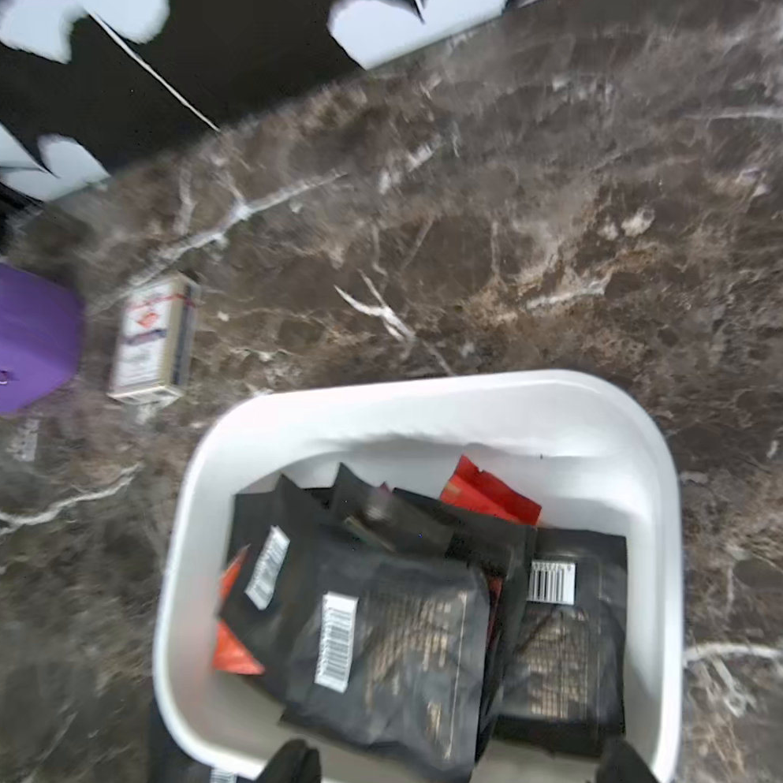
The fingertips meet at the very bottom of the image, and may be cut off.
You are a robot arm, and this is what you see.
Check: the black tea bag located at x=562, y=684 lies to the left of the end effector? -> no
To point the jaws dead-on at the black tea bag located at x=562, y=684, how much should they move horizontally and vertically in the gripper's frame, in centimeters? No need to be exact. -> 5 cm right, 10 cm down
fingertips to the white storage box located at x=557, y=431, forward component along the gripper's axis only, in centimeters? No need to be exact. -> 17 cm
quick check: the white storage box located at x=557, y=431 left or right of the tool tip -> right
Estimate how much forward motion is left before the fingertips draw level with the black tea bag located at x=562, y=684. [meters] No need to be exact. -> 0.10 m
